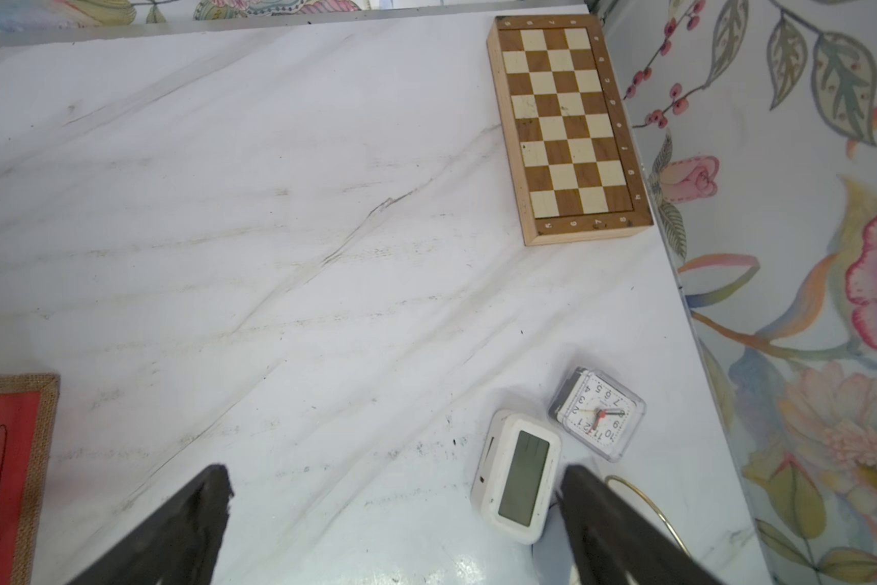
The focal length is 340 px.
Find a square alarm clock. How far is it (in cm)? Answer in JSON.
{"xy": [599, 410], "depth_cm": 29.9}
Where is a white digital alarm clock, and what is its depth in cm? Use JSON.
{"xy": [521, 452], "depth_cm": 28.3}
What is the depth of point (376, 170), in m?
0.363
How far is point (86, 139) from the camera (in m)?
0.343
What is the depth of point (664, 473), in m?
0.320
